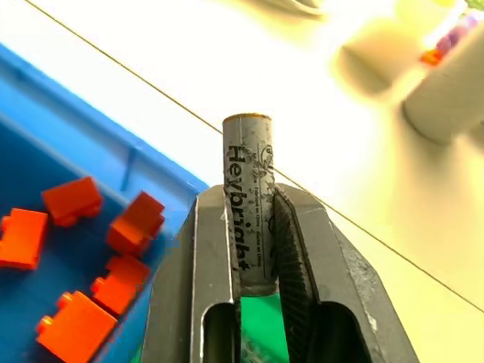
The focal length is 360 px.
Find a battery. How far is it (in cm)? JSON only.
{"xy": [249, 209], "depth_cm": 8.7}
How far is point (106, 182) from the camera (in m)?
0.23
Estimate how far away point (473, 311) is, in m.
0.31
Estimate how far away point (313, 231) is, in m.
0.07
